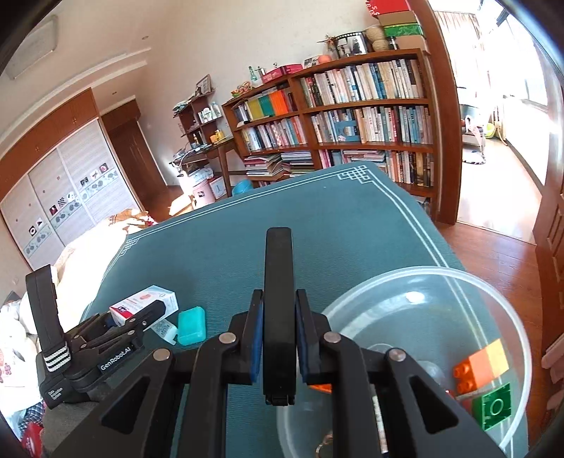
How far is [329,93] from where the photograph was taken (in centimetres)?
104.5

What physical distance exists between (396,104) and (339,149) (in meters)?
0.500

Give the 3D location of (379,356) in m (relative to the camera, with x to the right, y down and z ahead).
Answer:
(0.039, 0.045, 0.069)

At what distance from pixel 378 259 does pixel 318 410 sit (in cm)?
18.6

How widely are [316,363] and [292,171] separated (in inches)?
65.04

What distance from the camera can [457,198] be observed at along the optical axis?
100.3 centimetres

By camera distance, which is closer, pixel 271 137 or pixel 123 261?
pixel 123 261

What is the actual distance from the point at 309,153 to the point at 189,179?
1804 millimetres

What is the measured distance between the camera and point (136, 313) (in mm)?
179

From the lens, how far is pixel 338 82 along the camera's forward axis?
960 mm

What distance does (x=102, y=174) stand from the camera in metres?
2.363

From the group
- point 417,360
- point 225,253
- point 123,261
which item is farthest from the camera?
point 123,261

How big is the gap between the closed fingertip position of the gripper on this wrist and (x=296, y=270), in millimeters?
157

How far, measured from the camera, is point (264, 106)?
4.739 ft

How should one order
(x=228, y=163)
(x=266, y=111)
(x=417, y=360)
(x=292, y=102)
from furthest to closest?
(x=228, y=163) > (x=266, y=111) > (x=292, y=102) > (x=417, y=360)

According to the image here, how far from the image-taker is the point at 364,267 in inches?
9.78

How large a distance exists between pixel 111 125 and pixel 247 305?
5171 millimetres

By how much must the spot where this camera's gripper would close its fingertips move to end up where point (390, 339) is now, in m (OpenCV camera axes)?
(0.104, 0.055, 0.039)

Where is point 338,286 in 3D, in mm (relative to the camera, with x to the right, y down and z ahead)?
(70, 53, 242)

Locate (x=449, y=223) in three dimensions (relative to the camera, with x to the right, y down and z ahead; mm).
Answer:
(1169, -121, 1130)

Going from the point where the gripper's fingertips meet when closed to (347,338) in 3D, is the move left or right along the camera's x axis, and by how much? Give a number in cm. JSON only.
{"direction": "right", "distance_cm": 2.6}

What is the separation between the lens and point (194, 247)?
16.37 inches

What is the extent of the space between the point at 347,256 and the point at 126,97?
5.490 m

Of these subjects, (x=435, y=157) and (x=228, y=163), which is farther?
(x=228, y=163)

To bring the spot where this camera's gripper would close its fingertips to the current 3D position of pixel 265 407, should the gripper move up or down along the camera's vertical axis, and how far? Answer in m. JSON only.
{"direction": "down", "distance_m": 0.120}

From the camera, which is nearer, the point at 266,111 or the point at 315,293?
the point at 315,293

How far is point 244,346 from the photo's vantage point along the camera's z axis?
0.075 m
